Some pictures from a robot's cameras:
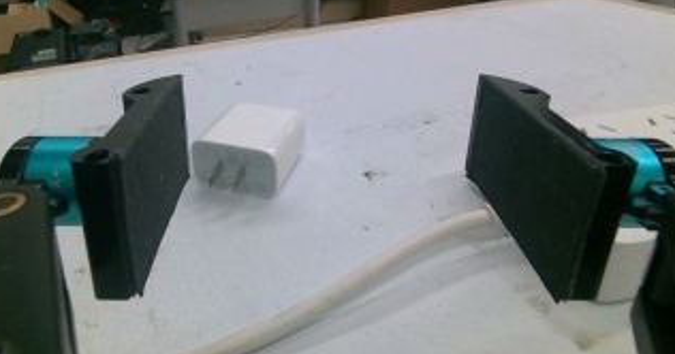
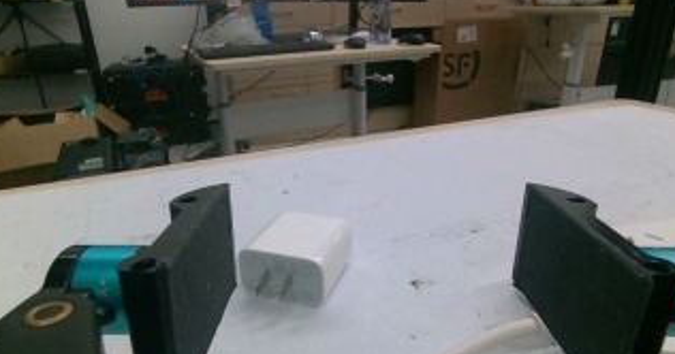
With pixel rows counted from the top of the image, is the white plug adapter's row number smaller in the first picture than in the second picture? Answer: Yes
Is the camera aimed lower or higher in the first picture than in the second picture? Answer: Lower
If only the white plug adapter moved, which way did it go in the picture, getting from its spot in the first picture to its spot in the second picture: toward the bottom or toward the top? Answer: Toward the bottom
